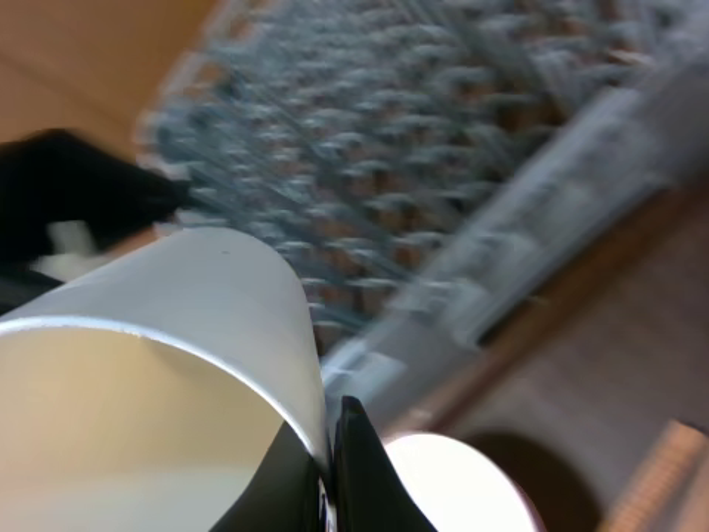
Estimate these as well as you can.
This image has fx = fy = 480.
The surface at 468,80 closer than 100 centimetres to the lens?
Yes.
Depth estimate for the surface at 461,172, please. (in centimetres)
39.1 centimetres.
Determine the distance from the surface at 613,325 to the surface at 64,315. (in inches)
12.1 inches.
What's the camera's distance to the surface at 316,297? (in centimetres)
45.1 centimetres.
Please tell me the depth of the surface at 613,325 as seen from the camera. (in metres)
0.296 metres.
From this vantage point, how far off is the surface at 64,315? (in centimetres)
6.0 centimetres.
